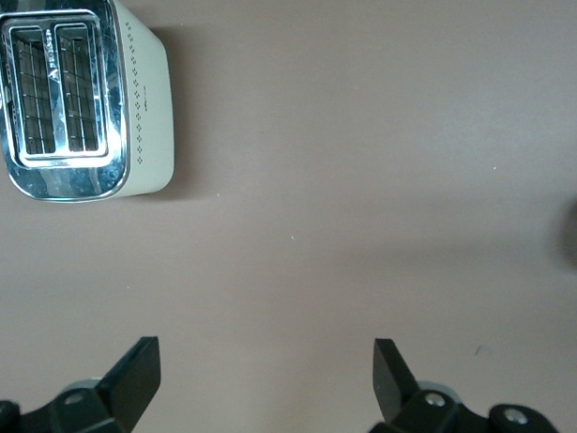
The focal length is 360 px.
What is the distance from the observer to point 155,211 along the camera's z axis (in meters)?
0.604

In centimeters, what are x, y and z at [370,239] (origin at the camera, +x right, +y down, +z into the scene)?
(13.4, 3.9, 59.6)

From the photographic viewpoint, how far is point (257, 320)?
619 millimetres

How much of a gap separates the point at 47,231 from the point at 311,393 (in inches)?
21.06

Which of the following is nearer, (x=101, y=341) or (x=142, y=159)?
(x=142, y=159)

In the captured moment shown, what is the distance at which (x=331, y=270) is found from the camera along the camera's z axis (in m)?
0.604

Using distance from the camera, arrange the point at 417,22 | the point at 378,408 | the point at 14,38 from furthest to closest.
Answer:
1. the point at 378,408
2. the point at 417,22
3. the point at 14,38

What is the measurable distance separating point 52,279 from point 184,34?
0.469 m

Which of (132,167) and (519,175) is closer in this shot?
(132,167)

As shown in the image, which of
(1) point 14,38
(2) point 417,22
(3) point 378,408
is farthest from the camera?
(3) point 378,408

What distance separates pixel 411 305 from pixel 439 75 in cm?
37.1

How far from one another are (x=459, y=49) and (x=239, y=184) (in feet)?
1.309

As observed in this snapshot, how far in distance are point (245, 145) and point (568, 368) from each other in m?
0.660

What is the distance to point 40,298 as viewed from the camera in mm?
630

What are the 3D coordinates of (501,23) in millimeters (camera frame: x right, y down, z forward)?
(322, -291, 550)

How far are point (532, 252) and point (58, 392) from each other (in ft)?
2.819

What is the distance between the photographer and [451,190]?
581 millimetres

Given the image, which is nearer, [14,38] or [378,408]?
[14,38]

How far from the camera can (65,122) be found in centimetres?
42.7

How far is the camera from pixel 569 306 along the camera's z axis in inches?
23.47

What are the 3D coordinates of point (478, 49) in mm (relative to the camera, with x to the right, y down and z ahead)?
(290, -255, 556)

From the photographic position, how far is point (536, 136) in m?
0.567

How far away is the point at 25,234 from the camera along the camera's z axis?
61.8 cm
